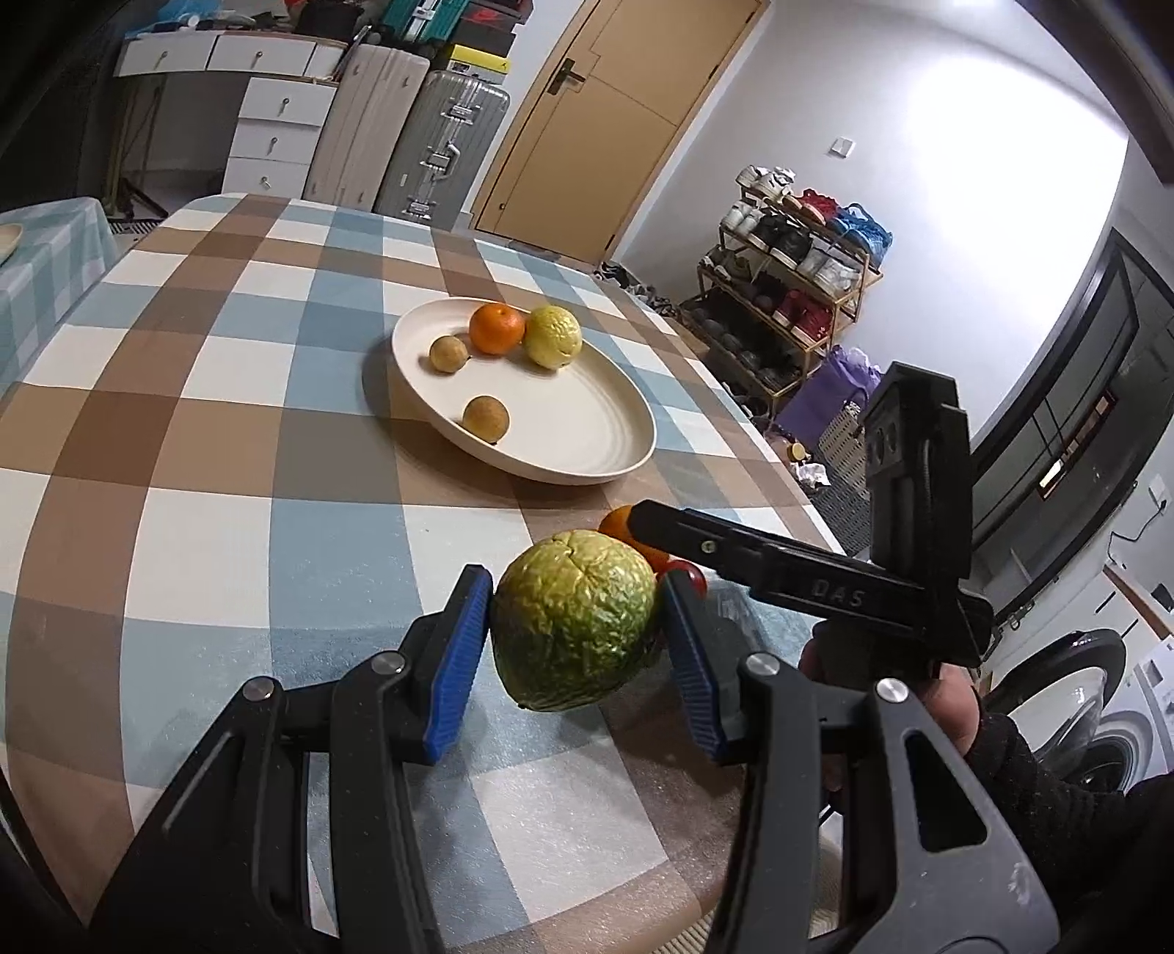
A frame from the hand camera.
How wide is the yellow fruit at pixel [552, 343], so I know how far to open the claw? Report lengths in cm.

Just about 4.5 cm.

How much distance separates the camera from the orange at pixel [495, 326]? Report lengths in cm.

About 32.5 cm from the camera.

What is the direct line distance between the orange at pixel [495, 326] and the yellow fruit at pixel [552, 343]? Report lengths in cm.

approx 4.6 cm

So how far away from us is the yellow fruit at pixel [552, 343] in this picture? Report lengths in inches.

The depth is 13.5 in.

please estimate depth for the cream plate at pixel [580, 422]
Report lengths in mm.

Maybe 338 mm.

